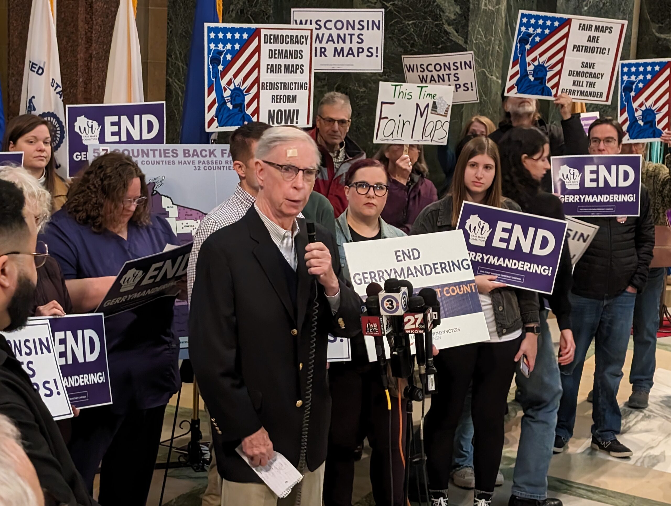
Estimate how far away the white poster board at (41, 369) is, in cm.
315.6
